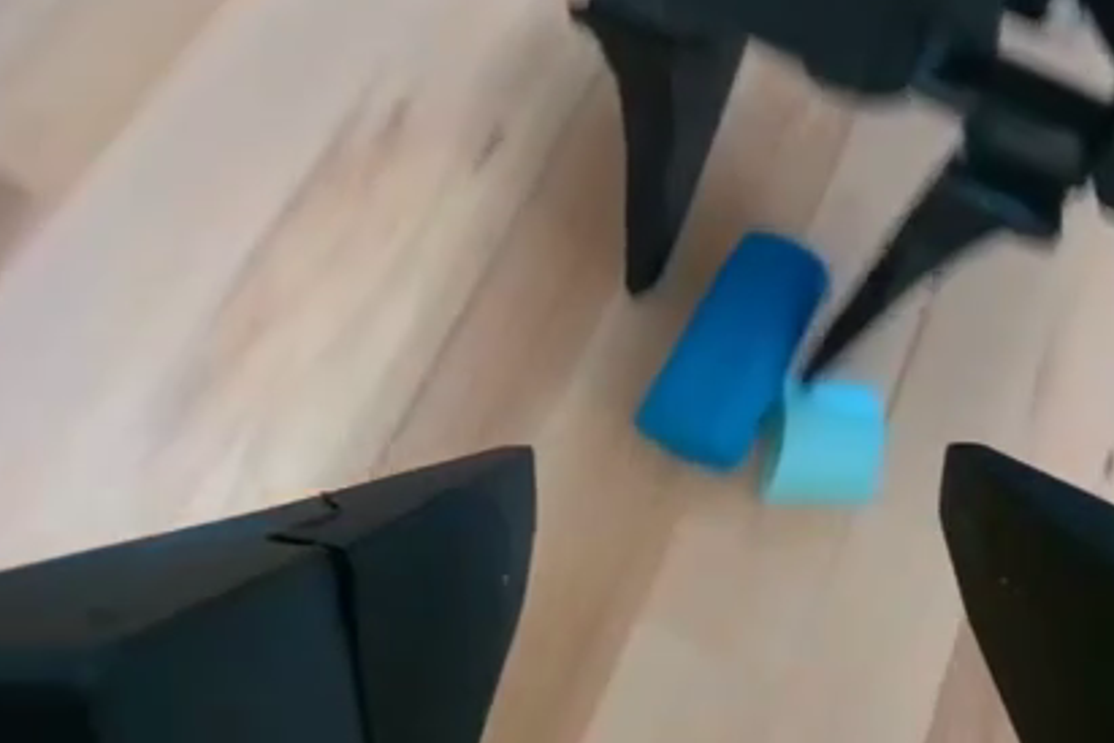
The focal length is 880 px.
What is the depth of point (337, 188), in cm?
23.4
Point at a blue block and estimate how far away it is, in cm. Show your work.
Pixel: (714, 394)
Opposite edges: (679, 457), (798, 244)
Span in pixels = sqrt((798 - 679)^2 + (457 - 244)^2) = 244 px
Real span ≈ 6.7 cm
Depth = focal length * real span / span in pixels = 880 * 6.7 / 244 = 24.2 cm
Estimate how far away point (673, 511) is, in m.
0.236
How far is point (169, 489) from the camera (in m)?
0.204
